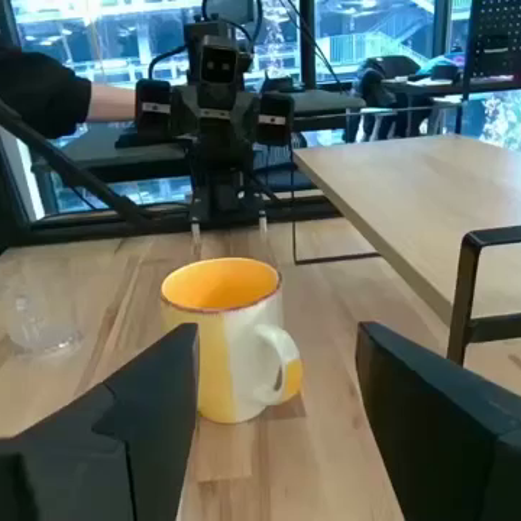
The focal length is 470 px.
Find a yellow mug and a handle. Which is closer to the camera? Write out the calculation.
Yellow mug: at (222, 291), depth ≈ 37.5 cm
Handle: at (277, 339), depth ≈ 29.2 cm
Compare the depths: 29.2 < 37.5
Closer to the camera: handle
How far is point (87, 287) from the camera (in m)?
0.566
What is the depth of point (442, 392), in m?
0.070
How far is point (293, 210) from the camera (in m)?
0.772
